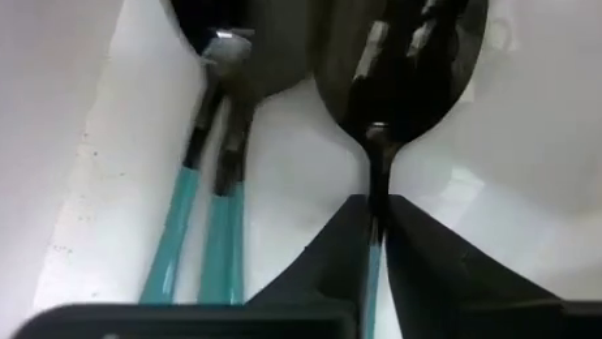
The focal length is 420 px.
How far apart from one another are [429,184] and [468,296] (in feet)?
0.162

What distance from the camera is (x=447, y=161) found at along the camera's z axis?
103 mm

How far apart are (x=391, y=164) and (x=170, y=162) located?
2.18 inches

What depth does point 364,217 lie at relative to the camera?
0.090 m

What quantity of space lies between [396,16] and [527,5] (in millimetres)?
30

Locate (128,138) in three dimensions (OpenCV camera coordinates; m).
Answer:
(-0.042, -0.008, 0.109)

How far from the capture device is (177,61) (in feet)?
0.329

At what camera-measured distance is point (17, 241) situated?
0.124m

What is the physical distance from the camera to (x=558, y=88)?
3.69 inches

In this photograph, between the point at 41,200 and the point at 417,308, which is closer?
the point at 417,308

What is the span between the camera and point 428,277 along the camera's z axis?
0.073 m

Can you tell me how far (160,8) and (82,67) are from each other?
0.024 metres

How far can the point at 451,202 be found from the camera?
0.353 feet

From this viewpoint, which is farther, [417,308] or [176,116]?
[176,116]

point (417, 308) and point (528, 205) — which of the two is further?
point (528, 205)

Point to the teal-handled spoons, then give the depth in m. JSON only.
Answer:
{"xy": [405, 24], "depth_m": 0.088}

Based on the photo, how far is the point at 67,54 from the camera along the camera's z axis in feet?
0.335

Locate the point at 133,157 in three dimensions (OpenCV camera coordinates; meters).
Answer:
(-0.041, -0.003, 0.110)
